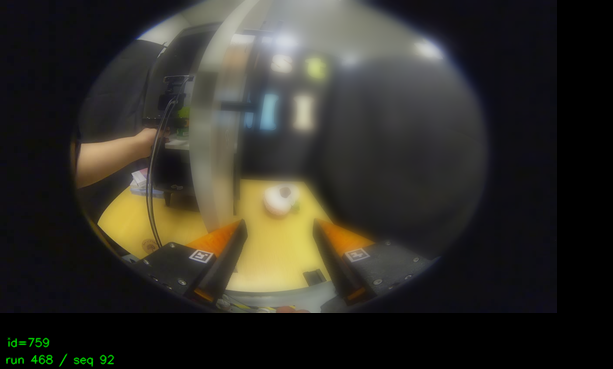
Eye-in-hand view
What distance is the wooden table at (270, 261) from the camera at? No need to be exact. Looks like 316 millimeters.
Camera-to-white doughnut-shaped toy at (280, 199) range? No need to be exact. Maybe 523 millimeters.
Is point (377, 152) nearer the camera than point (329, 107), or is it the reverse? That's point (377, 152).
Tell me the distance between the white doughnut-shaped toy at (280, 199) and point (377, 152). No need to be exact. It comes to 593 millimeters.
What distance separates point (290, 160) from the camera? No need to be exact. Close to 948 millimeters.
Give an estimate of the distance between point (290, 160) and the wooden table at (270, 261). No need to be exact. Close to 728 millimeters.
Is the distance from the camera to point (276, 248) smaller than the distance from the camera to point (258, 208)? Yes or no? yes
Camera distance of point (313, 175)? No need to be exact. 1016 millimeters or so.
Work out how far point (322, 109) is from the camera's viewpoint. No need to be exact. I'd estimate 932 millimeters.
